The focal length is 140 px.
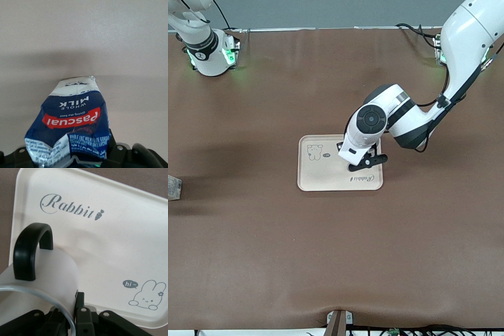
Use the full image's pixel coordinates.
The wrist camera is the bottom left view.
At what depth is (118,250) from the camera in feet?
0.69

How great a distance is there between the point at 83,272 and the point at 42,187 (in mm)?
139

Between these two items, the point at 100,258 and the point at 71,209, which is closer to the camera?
the point at 71,209

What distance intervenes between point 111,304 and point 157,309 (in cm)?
9.3

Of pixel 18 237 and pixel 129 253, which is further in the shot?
pixel 129 253

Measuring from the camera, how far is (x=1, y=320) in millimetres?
142

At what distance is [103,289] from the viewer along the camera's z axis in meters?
0.24

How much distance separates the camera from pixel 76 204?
0.607 ft

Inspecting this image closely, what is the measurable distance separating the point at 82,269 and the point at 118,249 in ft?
0.21

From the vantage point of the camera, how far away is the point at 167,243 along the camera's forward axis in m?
0.21

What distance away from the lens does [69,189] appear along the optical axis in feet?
0.58

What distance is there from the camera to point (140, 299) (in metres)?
0.25

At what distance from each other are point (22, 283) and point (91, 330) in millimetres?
60

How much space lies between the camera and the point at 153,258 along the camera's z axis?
0.22m

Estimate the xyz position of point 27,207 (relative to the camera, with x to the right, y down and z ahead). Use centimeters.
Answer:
(-7.8, -6.2, 18.6)

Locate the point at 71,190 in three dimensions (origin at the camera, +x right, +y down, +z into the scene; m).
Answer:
(-0.016, -0.080, 0.178)

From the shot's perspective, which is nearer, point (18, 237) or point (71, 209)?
point (18, 237)
